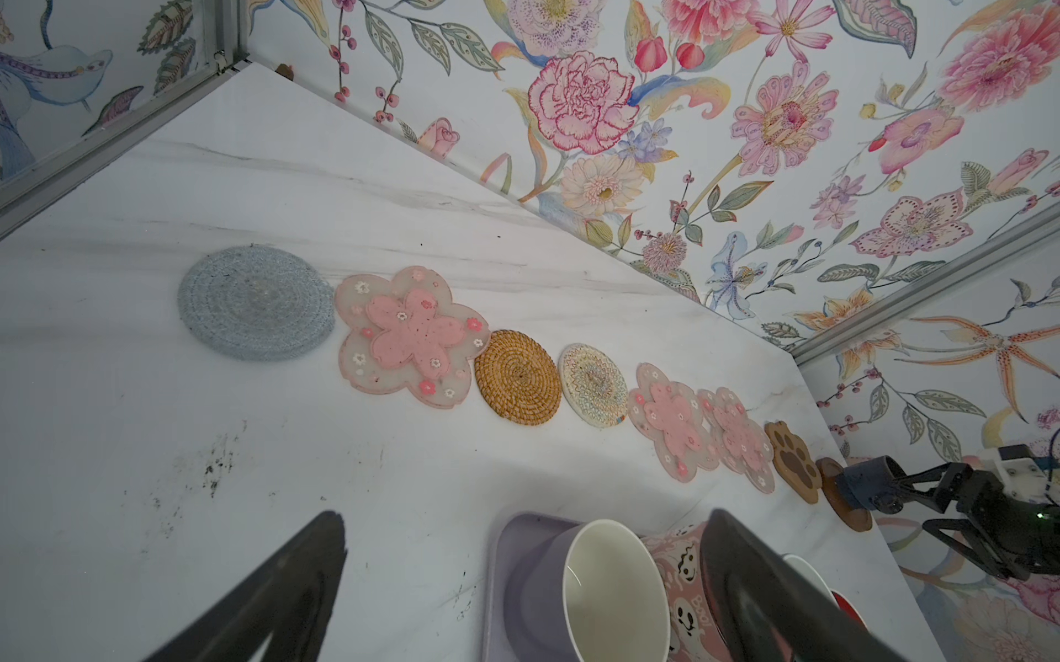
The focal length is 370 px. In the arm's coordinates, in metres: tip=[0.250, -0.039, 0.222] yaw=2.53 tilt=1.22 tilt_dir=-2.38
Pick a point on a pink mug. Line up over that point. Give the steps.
Pink mug: at (682, 578)
Going straight down, the gripper lands at: (358, 615)
Offset right in the picture ≈ 0.186 m
Offset up in the picture ≈ 0.017 m
Picture right, in the arm's axes = (cos(yaw), sin(yaw)) = (cos(2.53), sin(2.53)) = (-0.819, 0.574)
Picture up, in the arm's axes = (-sin(yaw), cos(yaw)) = (-0.574, -0.819)
Move = offset right × picture right + offset up × picture up = 0.186 × (-0.819, 0.574) + 0.017 × (-0.574, -0.819) = (-0.162, 0.093) m
Goal = tip + move = (0.250, -0.039) + (-0.162, 0.093) = (0.088, 0.054) m
Length of the move = √((-0.162)² + 0.093²) = 0.187 m
Lined up before moving (within 0.02 m)? 0.187 ≥ 0.02, so no
